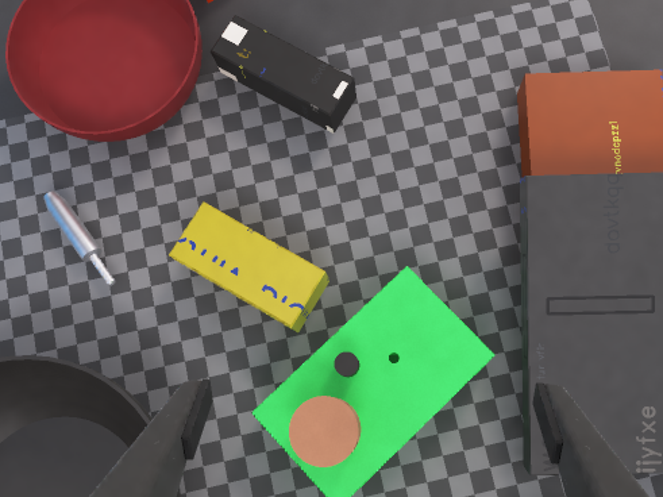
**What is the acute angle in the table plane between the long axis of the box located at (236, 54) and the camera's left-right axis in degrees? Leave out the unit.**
31

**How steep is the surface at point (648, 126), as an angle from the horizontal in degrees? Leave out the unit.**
0

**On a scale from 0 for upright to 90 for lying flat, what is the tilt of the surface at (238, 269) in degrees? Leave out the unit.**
90

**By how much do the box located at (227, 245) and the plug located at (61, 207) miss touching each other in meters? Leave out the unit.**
0.032

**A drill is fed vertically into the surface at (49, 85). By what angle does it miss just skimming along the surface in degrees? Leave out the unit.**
89

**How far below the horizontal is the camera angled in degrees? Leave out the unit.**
75

